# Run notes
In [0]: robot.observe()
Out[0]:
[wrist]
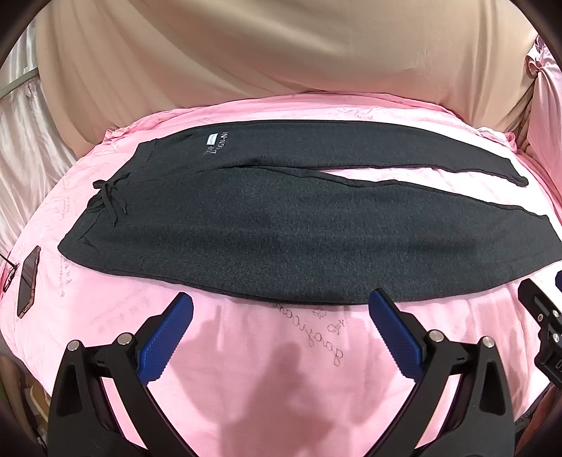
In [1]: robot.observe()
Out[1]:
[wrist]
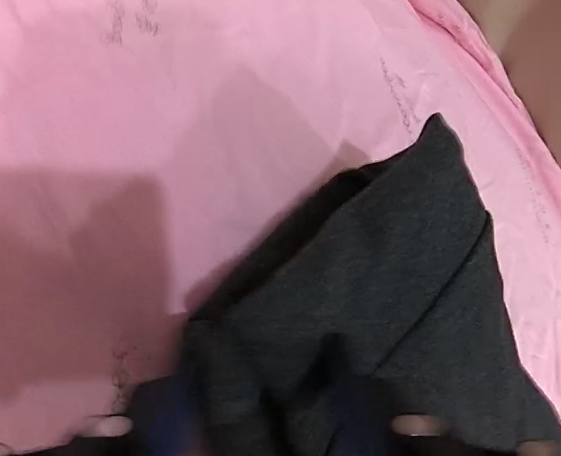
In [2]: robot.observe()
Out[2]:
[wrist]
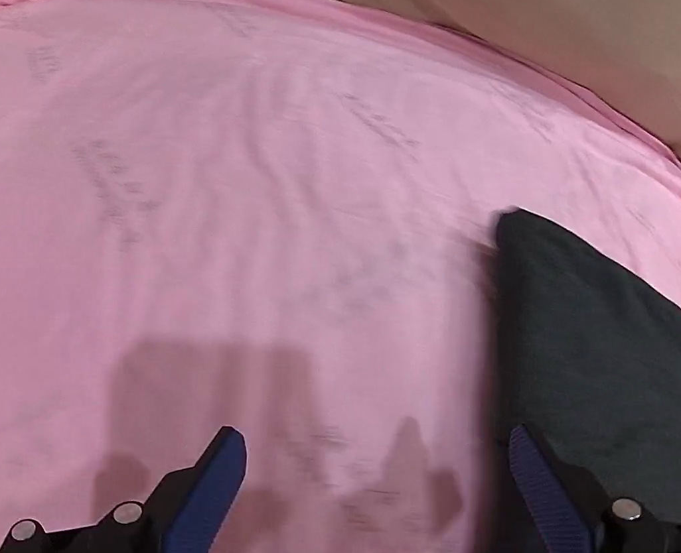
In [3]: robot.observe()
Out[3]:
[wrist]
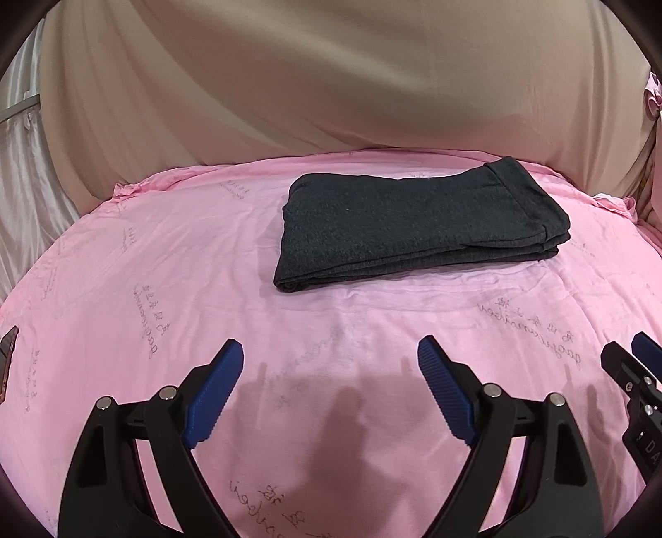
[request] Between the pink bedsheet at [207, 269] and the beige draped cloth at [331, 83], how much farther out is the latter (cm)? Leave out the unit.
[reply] 7.6
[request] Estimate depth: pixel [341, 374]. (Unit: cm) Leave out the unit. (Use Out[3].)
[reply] 14.9
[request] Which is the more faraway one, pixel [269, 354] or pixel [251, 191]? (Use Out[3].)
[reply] pixel [251, 191]
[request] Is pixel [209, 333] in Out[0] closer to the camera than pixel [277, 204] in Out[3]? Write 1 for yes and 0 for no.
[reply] 1
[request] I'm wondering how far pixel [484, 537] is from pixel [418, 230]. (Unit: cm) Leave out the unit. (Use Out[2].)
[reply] 18.5
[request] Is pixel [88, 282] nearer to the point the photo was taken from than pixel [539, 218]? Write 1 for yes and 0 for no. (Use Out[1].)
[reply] 1
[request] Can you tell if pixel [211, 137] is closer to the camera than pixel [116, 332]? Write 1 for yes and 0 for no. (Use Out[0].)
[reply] 0
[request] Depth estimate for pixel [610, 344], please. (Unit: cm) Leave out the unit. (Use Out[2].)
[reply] 22.0
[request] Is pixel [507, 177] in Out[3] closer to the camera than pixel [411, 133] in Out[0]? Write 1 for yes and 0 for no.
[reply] 1
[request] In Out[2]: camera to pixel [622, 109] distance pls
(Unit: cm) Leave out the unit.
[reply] 43.5
